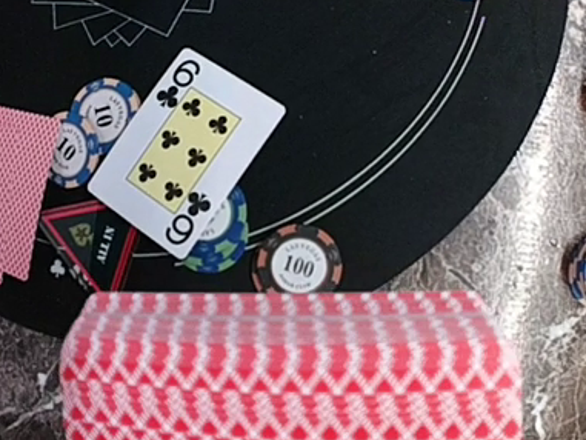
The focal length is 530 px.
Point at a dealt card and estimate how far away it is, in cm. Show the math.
Location: (203, 122)
Opposite edges: (133, 224), (235, 77)
Size in pixels = sqrt((235 - 133)^2 + (224 - 77)^2) = 179 px
Physical size: about 8.7 cm
Depth = focal length * physical size / size in pixels = 530 * 8.7 / 179 = 25.8 cm
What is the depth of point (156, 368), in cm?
6.2
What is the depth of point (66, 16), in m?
0.270
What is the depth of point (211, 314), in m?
0.071
